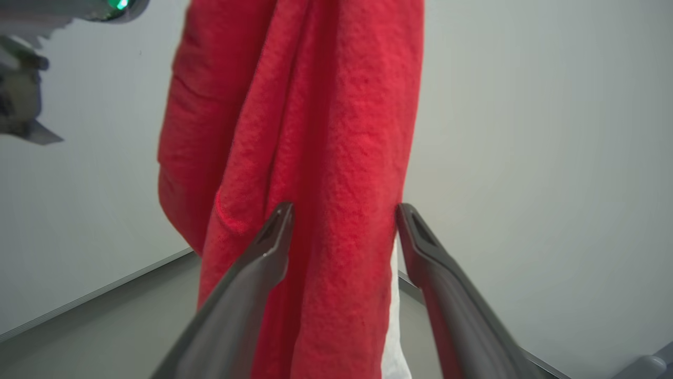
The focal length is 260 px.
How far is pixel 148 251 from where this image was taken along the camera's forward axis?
56.6 centimetres

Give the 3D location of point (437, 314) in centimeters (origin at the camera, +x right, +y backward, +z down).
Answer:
(2.7, -6.9, 3.4)

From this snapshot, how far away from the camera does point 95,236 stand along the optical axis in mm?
466

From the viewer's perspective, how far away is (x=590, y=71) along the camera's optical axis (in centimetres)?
38.2

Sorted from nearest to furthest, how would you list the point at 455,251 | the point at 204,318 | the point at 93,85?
the point at 204,318
the point at 93,85
the point at 455,251

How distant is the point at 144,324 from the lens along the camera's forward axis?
0.535 m

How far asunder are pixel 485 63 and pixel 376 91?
1.597 ft

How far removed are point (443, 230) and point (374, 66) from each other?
0.582 metres

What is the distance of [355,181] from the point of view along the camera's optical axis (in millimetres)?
95

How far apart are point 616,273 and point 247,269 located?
655 mm

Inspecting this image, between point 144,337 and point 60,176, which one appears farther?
point 144,337

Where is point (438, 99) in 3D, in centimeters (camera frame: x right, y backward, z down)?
(20.9, -52.3, -18.3)

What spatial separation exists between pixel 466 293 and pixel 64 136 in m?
0.554

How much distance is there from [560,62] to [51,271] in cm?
93.9

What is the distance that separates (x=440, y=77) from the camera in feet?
1.668

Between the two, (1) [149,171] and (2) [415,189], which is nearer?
(1) [149,171]

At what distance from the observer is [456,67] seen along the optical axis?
48.7cm

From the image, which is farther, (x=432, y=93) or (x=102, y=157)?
(x=432, y=93)

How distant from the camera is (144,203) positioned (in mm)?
513

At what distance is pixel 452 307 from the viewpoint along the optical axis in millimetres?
66

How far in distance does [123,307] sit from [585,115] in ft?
3.188

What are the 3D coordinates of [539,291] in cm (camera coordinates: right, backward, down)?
(42.2, -52.3, 21.3)

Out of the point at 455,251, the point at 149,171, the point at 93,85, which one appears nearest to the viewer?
the point at 93,85
